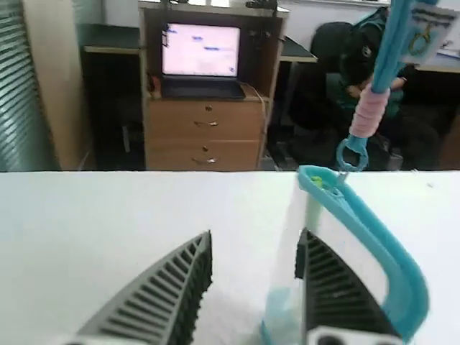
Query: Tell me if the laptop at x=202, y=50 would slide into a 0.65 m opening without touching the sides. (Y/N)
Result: Y.
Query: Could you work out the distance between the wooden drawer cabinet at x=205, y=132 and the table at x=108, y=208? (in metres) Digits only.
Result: 0.91
